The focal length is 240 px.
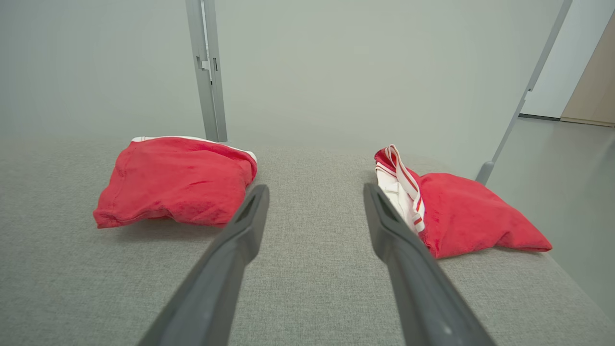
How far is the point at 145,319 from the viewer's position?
0.627 ft

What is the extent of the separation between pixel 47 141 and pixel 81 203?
0.983ft

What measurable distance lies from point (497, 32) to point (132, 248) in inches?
37.52

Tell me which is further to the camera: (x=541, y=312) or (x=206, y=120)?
(x=206, y=120)

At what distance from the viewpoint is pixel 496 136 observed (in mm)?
797

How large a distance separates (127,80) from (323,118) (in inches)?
24.84

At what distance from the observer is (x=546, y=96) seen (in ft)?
8.826

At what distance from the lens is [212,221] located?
0.246 m

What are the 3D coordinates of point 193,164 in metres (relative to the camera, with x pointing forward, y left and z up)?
(0.277, 0.132, 0.012)

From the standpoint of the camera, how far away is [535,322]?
8.52 inches

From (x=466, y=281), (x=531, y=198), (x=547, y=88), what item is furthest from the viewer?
(x=547, y=88)

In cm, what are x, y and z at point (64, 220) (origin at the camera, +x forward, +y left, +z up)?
(26.5, 28.1, -5.4)

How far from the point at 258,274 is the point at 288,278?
2.9 centimetres

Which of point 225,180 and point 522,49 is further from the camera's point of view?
point 522,49

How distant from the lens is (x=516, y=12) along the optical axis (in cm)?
61.7

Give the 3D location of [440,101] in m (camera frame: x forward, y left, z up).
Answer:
(0.745, -0.425, 0.230)

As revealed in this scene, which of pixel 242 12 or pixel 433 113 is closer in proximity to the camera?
pixel 242 12

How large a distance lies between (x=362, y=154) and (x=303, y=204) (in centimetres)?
22.1

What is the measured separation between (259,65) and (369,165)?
18.81 inches

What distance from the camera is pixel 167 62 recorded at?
700mm

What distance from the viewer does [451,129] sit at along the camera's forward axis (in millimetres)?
788

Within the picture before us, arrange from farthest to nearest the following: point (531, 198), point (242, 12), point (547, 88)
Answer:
point (547, 88), point (531, 198), point (242, 12)

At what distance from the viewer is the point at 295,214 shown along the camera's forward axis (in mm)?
307
